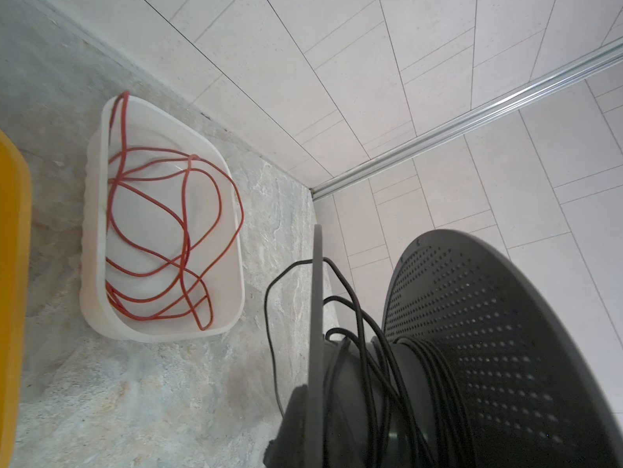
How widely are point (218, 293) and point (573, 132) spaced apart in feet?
2.666

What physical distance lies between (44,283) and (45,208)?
66 mm

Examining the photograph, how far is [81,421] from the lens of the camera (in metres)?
0.211

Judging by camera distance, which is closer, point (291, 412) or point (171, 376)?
point (291, 412)

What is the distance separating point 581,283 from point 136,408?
81.9cm

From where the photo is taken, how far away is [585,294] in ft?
1.838

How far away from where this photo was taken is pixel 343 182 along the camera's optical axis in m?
0.831

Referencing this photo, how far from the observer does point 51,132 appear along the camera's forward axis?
26.5 cm

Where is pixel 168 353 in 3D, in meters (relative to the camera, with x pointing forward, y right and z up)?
(0.292, -0.164, -0.128)

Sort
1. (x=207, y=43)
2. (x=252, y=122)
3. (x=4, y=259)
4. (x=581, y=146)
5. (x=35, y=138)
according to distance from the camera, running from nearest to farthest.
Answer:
(x=4, y=259)
(x=35, y=138)
(x=207, y=43)
(x=252, y=122)
(x=581, y=146)

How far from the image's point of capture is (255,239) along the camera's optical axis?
1.644 feet

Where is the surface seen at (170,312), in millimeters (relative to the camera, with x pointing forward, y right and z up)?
(304, -166, -87)

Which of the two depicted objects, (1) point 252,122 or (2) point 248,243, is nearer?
(2) point 248,243

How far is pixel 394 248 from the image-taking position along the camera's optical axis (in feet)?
2.452

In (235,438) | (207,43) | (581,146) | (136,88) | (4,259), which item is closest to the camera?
(4,259)

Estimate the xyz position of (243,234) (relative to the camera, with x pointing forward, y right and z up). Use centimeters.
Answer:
(47.3, -12.4, -0.3)

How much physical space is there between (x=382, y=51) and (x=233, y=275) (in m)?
0.442

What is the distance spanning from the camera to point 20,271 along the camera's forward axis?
166 mm

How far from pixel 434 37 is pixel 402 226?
1.332 ft

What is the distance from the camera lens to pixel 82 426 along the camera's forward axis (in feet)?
0.692

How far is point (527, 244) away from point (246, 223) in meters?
0.638

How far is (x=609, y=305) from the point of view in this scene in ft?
1.780

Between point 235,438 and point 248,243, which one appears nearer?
point 235,438
